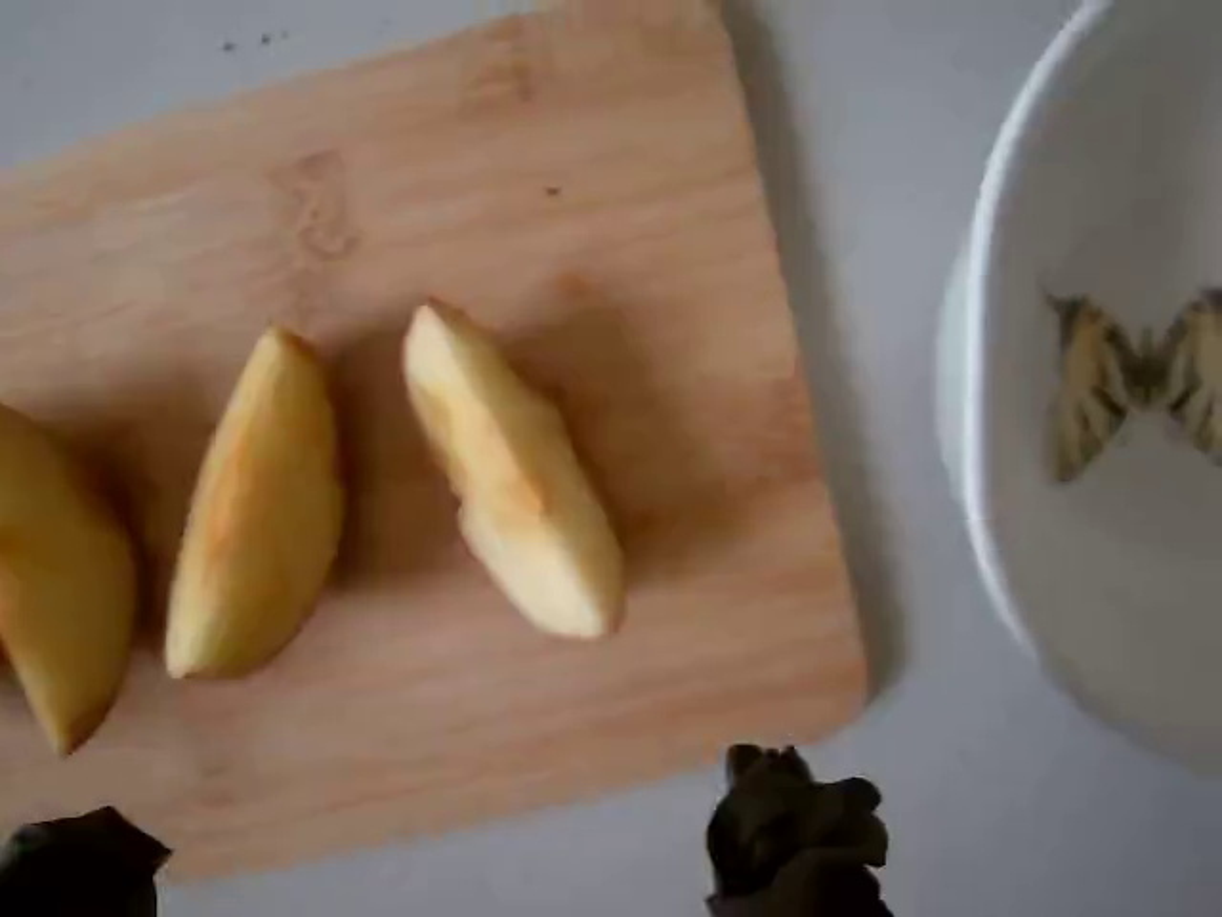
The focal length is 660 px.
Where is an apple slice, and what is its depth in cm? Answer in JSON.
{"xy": [514, 472], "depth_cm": 14.8}
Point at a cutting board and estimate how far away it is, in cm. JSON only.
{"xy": [571, 232], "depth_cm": 17.4}
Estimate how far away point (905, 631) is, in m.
0.174
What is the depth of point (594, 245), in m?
0.174
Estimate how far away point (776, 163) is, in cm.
17.1
